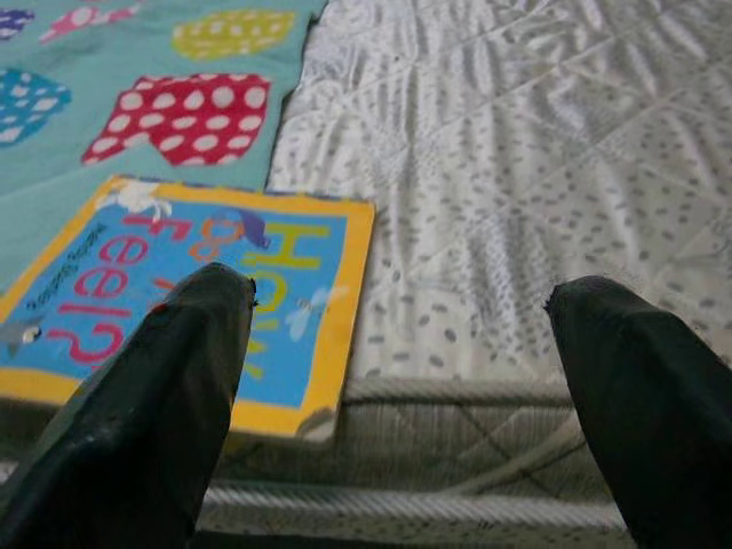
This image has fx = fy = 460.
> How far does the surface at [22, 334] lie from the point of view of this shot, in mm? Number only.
216
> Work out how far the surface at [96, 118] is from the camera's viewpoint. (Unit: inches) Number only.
14.4
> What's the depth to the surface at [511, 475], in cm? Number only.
21.5
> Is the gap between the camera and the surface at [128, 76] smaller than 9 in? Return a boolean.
False
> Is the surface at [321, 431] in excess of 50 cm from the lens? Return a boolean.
False
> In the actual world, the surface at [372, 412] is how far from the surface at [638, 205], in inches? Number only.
8.5
